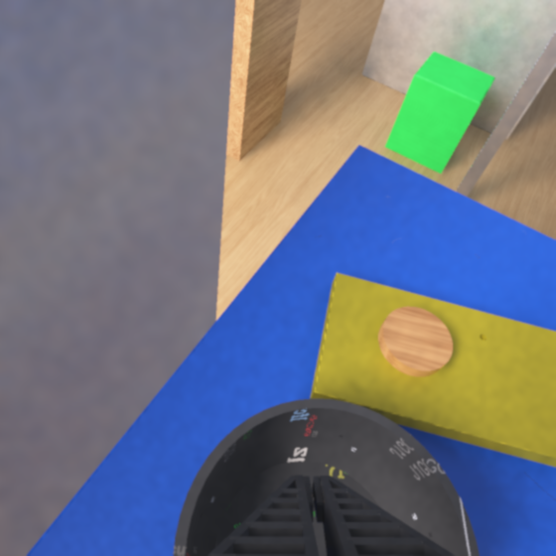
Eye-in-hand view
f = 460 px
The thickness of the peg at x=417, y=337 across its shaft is 4 centimeters.
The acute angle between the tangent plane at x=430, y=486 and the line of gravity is 3 degrees.
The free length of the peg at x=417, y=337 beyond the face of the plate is 1 centimeter.
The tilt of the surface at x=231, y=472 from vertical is 18 degrees.
